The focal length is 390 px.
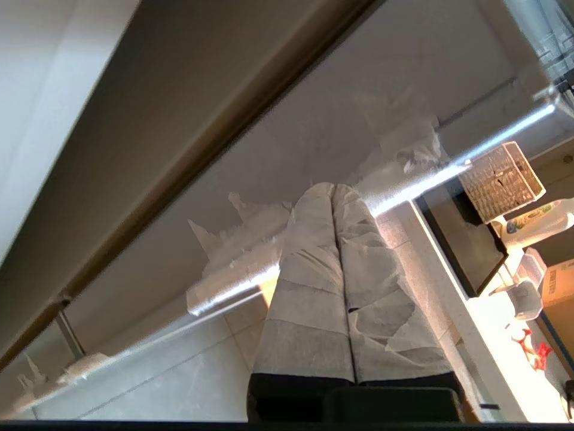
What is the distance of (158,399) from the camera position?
1.095 m

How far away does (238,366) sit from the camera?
4.231 feet

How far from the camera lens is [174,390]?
1.132 metres

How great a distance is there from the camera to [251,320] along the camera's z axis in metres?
1.416

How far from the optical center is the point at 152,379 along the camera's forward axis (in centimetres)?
111.4

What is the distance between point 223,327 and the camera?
1.333m

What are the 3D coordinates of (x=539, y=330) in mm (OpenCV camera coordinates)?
(604, 274, 904)

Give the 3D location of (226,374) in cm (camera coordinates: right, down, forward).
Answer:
(-19.4, 51.4, 125.2)

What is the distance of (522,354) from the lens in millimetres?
779

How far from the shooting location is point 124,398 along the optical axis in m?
1.046

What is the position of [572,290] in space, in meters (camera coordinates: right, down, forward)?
(0.694, 0.181, 0.915)

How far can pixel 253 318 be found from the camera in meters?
1.426
